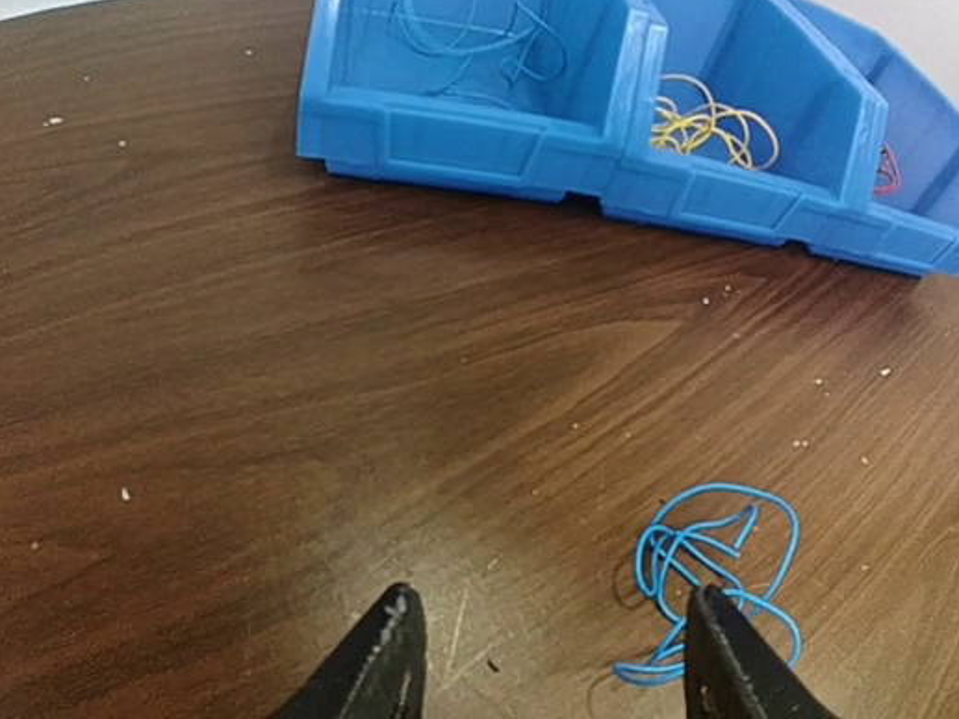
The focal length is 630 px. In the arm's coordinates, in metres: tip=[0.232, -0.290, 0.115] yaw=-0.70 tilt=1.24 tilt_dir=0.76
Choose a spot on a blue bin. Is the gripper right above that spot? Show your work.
Blue bin: at (397, 112)
Where the gripper would land: (453, 700)
Offset right in the picture ~ -0.059 m
Offset up in the picture ~ 0.214 m
Picture right, in the arm's axes = (cos(yaw), sin(yaw)) = (cos(-0.70), sin(-0.70)) = (0.765, -0.644)
Picture up, in the arm's axes = (-sin(yaw), cos(yaw)) = (0.644, 0.765)
Move = offset right * picture right + offset up * picture up = -0.059 * (0.765, -0.644) + 0.214 * (0.644, 0.765) = (0.093, 0.202) m
Target = tip + move = (0.232, -0.290) + (0.093, 0.202) = (0.325, -0.088) m
Length of the move = sqrt(0.093**2 + 0.202**2) = 0.222 m
Lined up (within 0.02 m)? 0.222 >= 0.02, so no
